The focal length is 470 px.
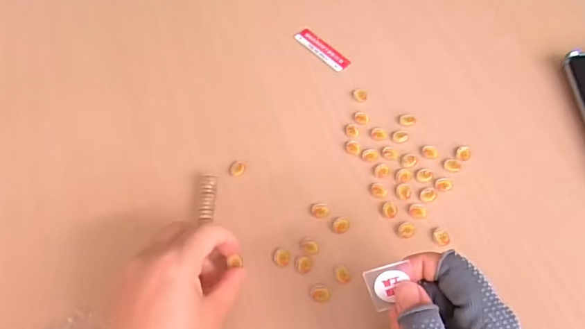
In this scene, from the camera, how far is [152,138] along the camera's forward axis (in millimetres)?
450

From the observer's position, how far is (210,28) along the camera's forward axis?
20.69 inches

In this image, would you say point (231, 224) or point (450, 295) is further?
point (231, 224)

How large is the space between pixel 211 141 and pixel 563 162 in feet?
1.032

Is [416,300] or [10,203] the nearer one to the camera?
[416,300]

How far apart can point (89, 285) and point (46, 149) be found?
15.3cm

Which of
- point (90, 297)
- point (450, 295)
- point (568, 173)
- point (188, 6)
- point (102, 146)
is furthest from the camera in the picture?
point (188, 6)

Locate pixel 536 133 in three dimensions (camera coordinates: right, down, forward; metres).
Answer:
(0.221, -0.028, 0.425)

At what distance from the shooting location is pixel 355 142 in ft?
1.398

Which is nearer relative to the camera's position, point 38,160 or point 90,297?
point 90,297

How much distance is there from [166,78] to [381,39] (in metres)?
0.232

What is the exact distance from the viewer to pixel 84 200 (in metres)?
0.412

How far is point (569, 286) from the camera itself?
0.353 m

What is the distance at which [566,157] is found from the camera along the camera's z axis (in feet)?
1.343

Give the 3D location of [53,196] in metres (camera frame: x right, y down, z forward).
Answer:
(-0.211, 0.028, 0.414)

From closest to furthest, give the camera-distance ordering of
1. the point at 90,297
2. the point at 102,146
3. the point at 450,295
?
the point at 450,295 → the point at 90,297 → the point at 102,146

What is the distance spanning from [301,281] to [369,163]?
0.123 meters

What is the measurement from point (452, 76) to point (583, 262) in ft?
0.672

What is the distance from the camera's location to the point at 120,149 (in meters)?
0.444

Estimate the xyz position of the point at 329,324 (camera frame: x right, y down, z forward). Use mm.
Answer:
(27, 118, 346)

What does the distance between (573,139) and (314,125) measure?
9.08 inches

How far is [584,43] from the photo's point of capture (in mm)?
482

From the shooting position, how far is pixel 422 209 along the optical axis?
390 millimetres
